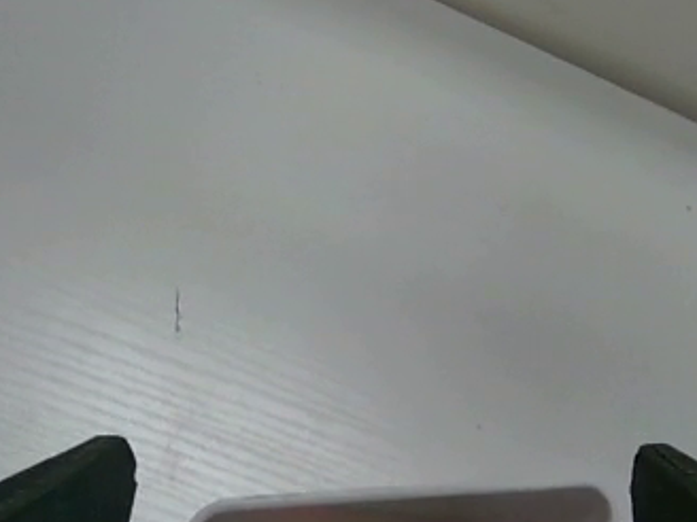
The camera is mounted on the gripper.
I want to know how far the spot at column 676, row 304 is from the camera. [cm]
35.1

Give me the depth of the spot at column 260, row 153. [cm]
35.3

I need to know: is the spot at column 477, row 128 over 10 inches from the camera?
yes

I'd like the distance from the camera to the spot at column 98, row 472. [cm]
13.5

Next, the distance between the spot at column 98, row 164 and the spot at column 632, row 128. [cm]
23.4

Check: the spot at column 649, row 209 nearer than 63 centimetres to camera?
yes

